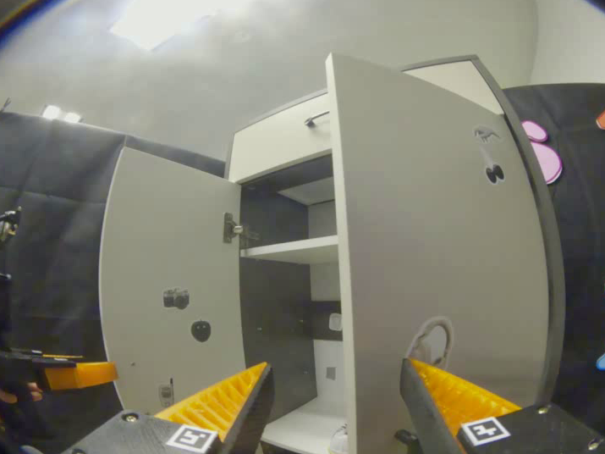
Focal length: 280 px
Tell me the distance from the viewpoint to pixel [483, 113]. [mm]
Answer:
251 mm
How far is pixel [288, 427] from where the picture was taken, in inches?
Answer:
18.0 in
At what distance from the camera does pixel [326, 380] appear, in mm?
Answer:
619 mm
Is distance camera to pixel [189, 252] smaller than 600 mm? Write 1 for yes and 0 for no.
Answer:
1
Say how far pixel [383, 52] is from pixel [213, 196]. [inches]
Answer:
63.2 in
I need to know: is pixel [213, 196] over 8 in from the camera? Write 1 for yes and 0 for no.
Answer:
1
